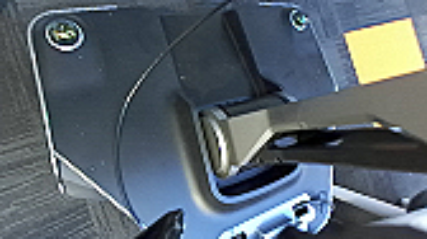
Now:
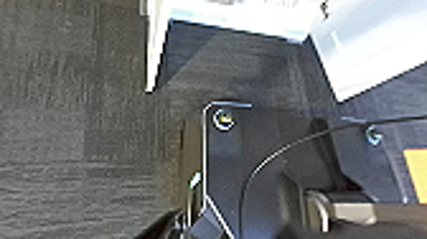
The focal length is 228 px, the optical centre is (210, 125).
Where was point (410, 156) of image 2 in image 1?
[351, 39]
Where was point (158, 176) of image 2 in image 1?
[41, 129]
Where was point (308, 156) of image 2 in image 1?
[217, 62]
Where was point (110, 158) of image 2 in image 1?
out of view
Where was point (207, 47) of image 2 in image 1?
out of view
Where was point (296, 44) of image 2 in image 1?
out of view
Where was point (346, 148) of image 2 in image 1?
[265, 42]
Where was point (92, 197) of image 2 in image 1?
out of view
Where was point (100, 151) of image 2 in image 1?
out of view
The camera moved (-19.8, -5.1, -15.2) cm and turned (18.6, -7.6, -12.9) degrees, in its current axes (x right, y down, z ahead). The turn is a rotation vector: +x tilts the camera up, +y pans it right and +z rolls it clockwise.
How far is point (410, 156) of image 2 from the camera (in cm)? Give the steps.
Match in image 1: (351, 39)
Lens distortion: small
Without the rotation = (351, 39) rotated by (-18.6, 7.6, 12.9) degrees = (397, 150)
Parallax in x = 397 - 410 = -13 px
Pixels from centre = 397 - 210 = 187 px
Depth = (focal length × move right - pixels from centre × move ahead) / parallax = (228 × (-19.8) - 187 × (-15.2)) / (-13) = (-4514.4 - (-2842.4)) / (-13) = -1672 / (-13) = 128.6 cm
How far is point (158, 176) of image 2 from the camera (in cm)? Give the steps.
Match in image 1: (41, 129)
Lens distortion: small
Without the rotation = (41, 129) rotated by (-18.6, 7.6, 12.9) degrees = (75, 168)
Parallax in x = 75 - 158 = -83 px
Pixels from centre = 75 - 210 = -135 px
Depth = (focal length × move right - pixels from centre × move ahead) / parallax = (228 × (-19.8) - (-135) × (-15.2)) / (-83) = (-4514.4 - 2052) / (-83) = -6566.4 / (-83) = 79.1 cm
